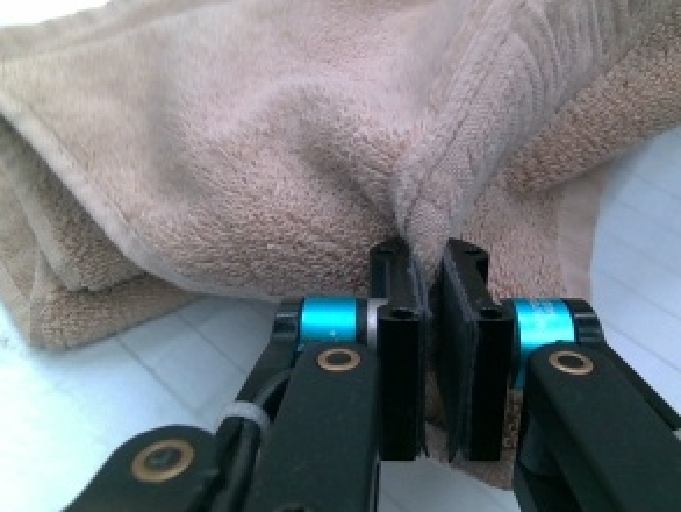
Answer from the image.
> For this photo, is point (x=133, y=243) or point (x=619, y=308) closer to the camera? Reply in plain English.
Point (x=133, y=243) is nearer.
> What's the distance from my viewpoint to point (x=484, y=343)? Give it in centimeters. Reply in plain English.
Its depth is about 7.7 cm.
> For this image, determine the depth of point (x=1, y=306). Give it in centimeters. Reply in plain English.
Approximately 19.1 cm.
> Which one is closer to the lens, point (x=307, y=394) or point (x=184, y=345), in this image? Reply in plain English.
Closer: point (x=307, y=394)
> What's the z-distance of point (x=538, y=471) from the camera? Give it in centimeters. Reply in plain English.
It's about 7.3 cm away.
